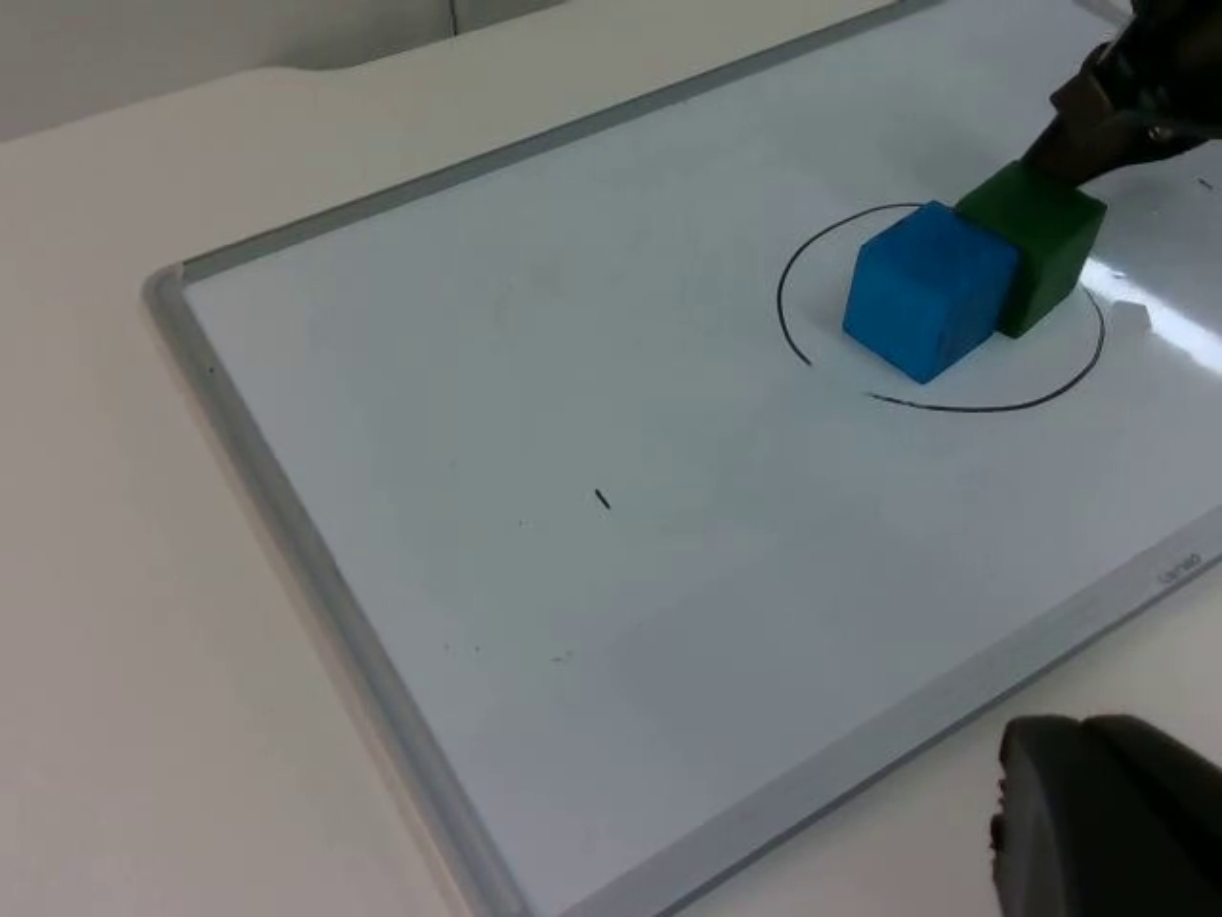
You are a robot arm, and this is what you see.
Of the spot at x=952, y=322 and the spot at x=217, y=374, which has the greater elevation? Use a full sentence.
Of the spot at x=952, y=322 and the spot at x=217, y=374, the spot at x=952, y=322 is higher.
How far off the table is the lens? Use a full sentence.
The camera is 377 mm above the table.
